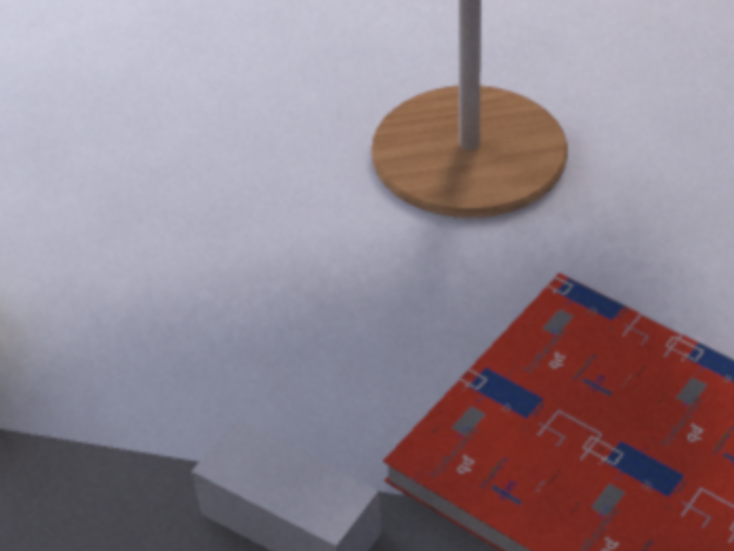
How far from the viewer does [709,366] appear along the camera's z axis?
0.729m

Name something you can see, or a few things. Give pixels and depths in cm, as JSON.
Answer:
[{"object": "block", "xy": [289, 503], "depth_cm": 66.3}, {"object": "book", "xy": [678, 495], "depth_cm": 67.5}]

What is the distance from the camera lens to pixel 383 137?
2.908ft

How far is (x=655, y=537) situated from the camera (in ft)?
2.162

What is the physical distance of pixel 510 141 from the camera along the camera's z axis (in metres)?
0.878

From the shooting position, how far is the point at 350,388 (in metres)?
0.756
